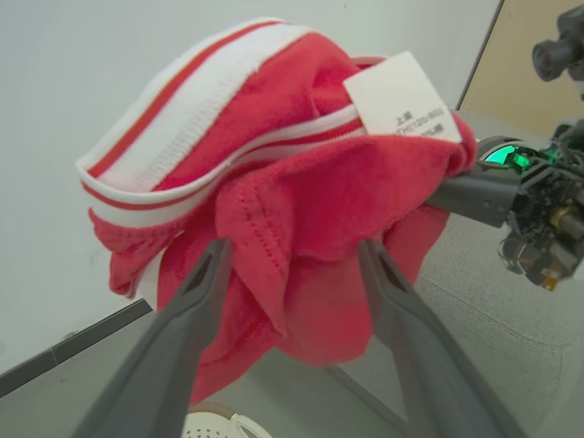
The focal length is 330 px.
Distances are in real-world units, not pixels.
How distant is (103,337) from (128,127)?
62.4cm

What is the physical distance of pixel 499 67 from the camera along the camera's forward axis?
1406 millimetres

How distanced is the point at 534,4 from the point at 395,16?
96.0 centimetres

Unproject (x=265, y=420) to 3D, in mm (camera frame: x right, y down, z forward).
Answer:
(-41, 323, 533)

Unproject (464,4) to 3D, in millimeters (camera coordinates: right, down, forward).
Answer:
(601, -749, 1060)

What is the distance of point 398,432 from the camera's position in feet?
1.781

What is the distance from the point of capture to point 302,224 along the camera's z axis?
12.6 centimetres

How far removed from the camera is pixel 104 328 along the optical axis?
594 mm

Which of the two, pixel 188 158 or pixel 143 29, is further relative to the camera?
pixel 143 29

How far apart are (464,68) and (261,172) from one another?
167.0 cm

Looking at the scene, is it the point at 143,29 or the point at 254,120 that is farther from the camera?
the point at 143,29

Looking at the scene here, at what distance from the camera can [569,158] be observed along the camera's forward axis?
14.2 cm

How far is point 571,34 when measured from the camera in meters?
0.116

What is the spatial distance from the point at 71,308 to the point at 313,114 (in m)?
0.570

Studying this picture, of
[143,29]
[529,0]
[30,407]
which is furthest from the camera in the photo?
[529,0]

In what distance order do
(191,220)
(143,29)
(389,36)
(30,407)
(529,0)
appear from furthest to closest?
(529,0)
(389,36)
(30,407)
(143,29)
(191,220)

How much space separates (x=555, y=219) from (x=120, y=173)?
0.522 ft

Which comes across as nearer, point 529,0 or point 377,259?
point 377,259

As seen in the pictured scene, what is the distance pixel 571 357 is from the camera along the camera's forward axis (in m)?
0.338

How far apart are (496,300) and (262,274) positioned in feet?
1.138

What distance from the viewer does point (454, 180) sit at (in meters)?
0.136

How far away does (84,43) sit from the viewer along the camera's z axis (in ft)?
1.147

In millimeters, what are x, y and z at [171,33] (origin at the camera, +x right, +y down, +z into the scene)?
(-157, -242, 411)
